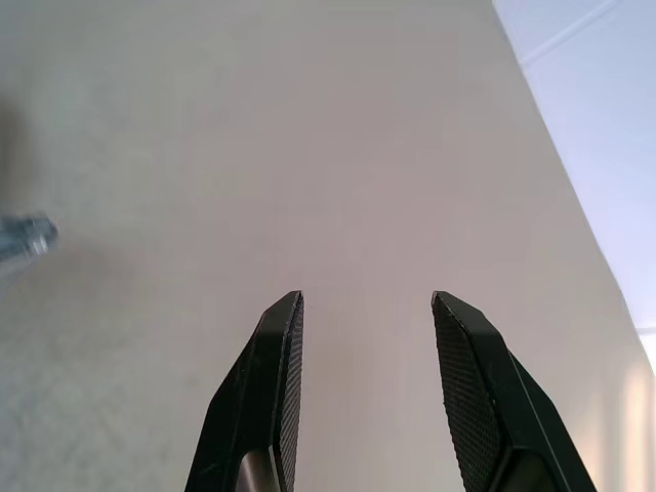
> I need to know: is the point at <543, 437> over 5.1 inches from the camera?
a: No
b: Yes
a
> I need to know: is the point at <231, 372> over 4 inches from the camera?
a: No
b: Yes
a
> I need to know: is the point at <530, 435> over 1.9 inches from the camera?
a: No
b: Yes
b
> I need to know: is the point at <493, 362> over 1.9 inches from the camera?
a: No
b: Yes
b
> I need to know: is the point at <223, 424> over 3.4 inches from the camera?
a: No
b: Yes
a
> I need to know: is the point at <267, 429> over 2 inches from the camera?
a: Yes
b: No
a
> What's the range from the camera to the point at <556, 34>?
a: 5.1 inches
b: 23.8 inches
c: 11.0 inches
b
